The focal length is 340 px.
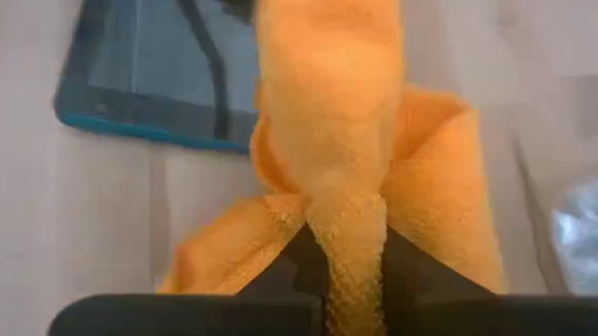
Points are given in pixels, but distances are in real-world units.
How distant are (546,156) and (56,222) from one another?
0.697 ft

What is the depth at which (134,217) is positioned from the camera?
5.53 inches

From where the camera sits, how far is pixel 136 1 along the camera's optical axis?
0.152 m

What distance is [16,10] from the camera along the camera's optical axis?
15.0cm

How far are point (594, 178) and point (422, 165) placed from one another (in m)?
0.110

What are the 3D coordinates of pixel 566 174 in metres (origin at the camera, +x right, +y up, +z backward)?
(0.121, -0.003, -0.149)

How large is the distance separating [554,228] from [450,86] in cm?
7.8

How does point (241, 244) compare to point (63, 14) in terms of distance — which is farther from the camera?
point (63, 14)

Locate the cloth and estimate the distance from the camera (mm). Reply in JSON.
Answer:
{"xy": [347, 221], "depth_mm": 79}

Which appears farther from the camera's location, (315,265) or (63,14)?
(63,14)

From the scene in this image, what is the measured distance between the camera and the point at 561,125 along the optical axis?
152 millimetres

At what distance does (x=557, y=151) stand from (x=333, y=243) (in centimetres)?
13.4

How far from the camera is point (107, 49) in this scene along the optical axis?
149mm

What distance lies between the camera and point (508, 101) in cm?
15.2

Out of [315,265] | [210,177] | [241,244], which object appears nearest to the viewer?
[315,265]

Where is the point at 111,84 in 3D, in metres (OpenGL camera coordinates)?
(-0.080, 0.036, -0.146)

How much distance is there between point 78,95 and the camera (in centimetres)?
14.5

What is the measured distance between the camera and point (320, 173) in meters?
0.089
